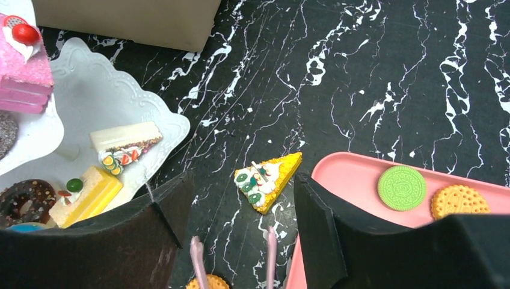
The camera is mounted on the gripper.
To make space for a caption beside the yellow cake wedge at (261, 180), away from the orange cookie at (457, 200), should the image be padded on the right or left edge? left
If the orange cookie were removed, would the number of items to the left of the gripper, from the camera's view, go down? no
